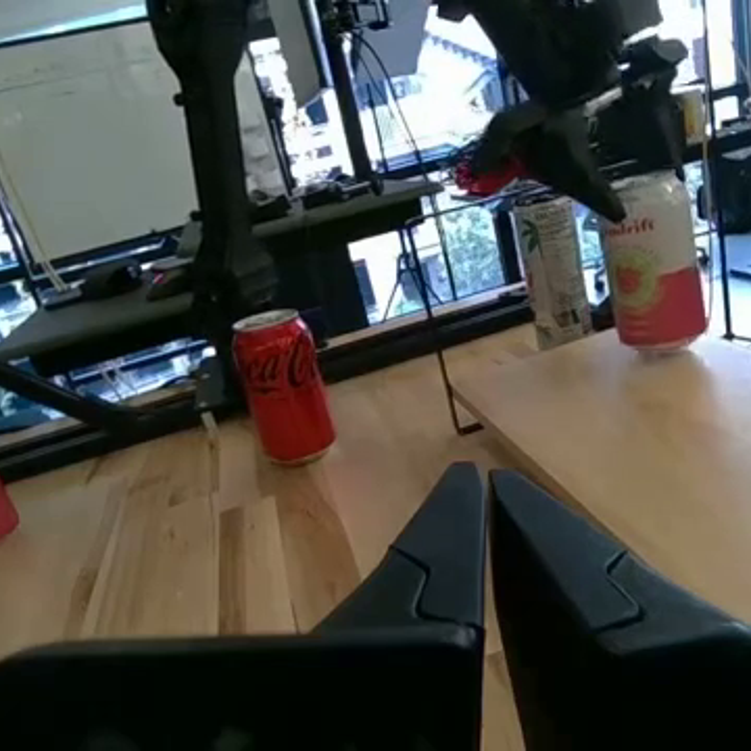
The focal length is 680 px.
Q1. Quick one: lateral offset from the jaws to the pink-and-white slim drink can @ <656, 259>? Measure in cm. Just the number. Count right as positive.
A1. 14.4

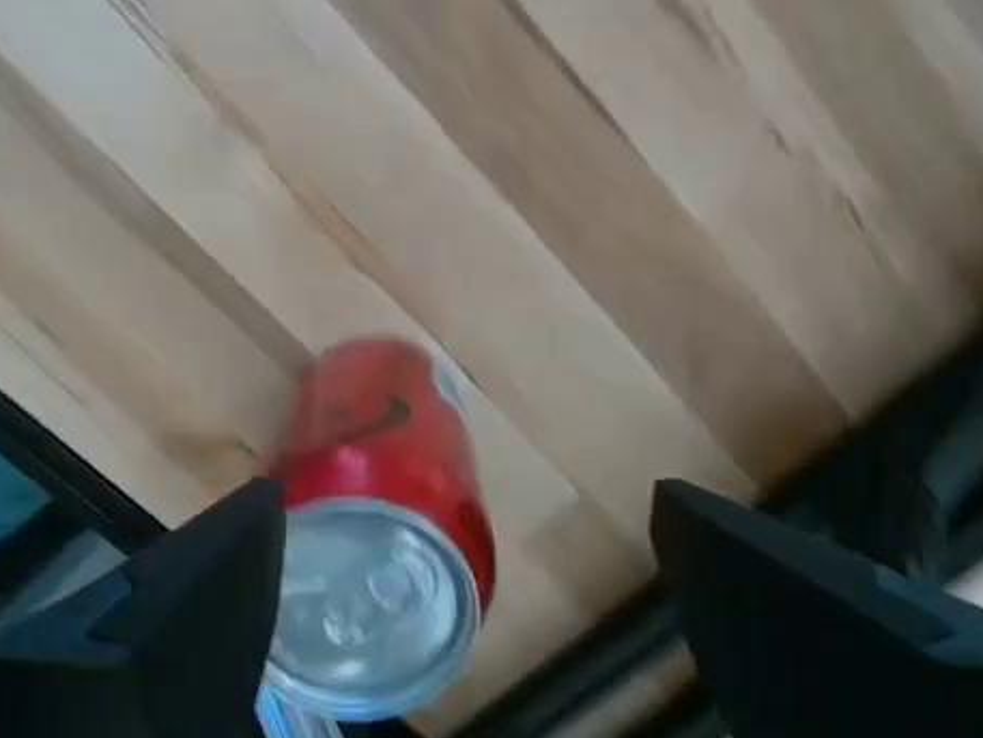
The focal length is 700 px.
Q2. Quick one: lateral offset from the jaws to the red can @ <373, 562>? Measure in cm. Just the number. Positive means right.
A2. -2.1

